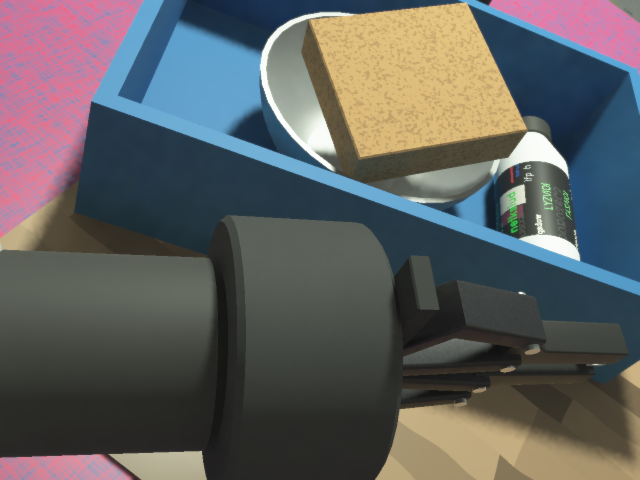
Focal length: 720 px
(1) For the box at (410, 91) and point (19, 282), which is farther from the camera? Answer in JSON.
Solution: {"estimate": "box at (410, 91)"}
(2) For point (500, 3) and point (423, 236), which is farther from the camera? Answer in JSON.
Solution: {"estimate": "point (500, 3)"}
(3) For point (111, 404) and point (194, 241), which is farther from the camera? Answer in JSON.
Solution: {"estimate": "point (194, 241)"}
(4) For point (48, 61) and point (18, 293), which is farther from the camera? Answer in JSON.
Solution: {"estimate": "point (48, 61)"}
(5) What is the Euclidean distance between point (48, 61) and the box at (410, 91), in cm? Answer in JSON.
Solution: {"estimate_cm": 20.4}
(6) I'd like to know the distance between point (500, 3) and point (18, 293). [cm] Answer in JSON.
Solution: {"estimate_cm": 55.5}
